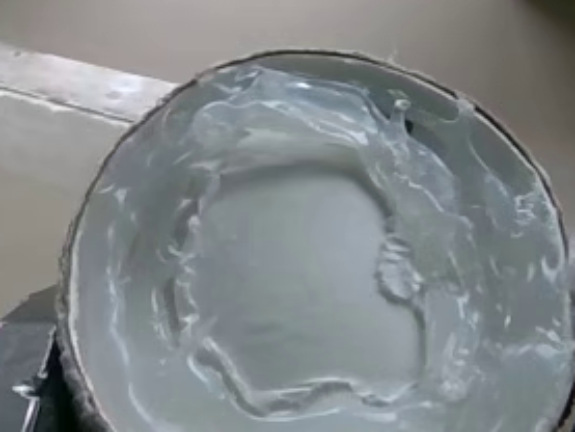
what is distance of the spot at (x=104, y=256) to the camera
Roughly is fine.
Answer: 8 centimetres.
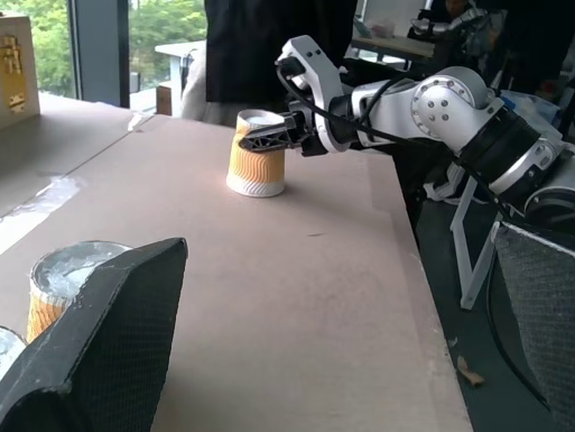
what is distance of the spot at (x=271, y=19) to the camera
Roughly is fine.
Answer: 85 centimetres.
